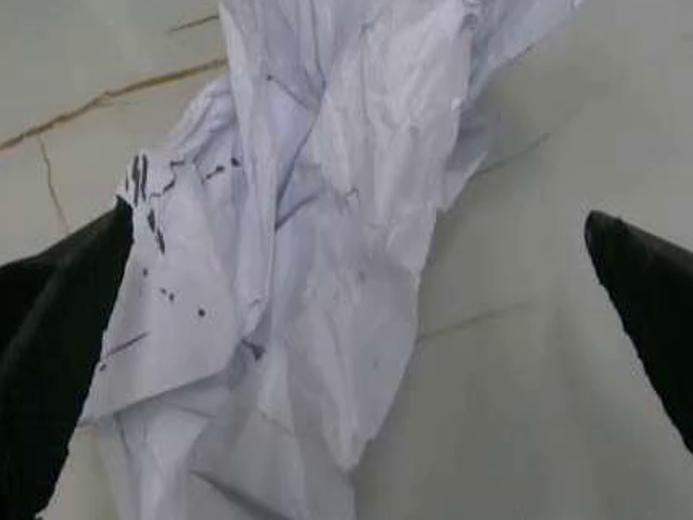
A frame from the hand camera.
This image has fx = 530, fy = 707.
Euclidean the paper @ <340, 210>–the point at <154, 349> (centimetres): 5
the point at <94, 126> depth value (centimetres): 22
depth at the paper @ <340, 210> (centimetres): 13
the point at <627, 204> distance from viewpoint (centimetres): 15
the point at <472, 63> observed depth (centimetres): 14
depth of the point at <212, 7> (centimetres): 24
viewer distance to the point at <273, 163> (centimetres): 14
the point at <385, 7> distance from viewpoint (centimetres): 14
